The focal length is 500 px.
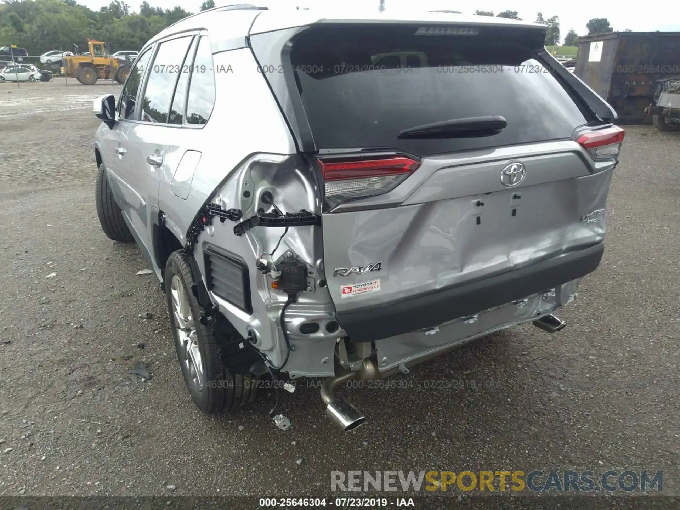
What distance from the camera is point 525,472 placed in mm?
2424

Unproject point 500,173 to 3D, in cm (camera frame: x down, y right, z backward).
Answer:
(-35, 69, -213)

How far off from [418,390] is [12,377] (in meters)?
2.60

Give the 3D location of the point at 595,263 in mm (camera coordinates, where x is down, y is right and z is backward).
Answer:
(46, 1368, -2658)

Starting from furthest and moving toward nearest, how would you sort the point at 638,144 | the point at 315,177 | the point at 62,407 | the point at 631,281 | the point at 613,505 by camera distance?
the point at 638,144 → the point at 631,281 → the point at 62,407 → the point at 613,505 → the point at 315,177

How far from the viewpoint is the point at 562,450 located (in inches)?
100

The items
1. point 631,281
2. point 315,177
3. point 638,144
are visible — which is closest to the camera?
point 315,177

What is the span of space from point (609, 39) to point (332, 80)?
1453cm

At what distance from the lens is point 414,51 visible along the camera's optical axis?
7.23 feet

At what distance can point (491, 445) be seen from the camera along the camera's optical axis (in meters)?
2.59

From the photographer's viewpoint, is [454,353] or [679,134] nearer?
[454,353]

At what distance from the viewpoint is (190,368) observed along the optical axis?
2916mm

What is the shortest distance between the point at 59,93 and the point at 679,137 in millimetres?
27313

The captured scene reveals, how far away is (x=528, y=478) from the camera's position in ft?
7.86

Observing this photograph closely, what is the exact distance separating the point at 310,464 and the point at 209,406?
24.9 inches

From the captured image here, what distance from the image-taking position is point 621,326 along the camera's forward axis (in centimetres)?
361

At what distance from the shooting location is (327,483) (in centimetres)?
240

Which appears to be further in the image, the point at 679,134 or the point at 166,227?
the point at 679,134

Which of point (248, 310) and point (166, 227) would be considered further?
point (166, 227)

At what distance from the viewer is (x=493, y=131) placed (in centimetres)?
217

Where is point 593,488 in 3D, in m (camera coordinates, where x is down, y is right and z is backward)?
(1.09, 1.18, -2.32)

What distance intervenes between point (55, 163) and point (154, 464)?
9440 millimetres

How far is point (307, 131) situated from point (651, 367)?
2.71 m
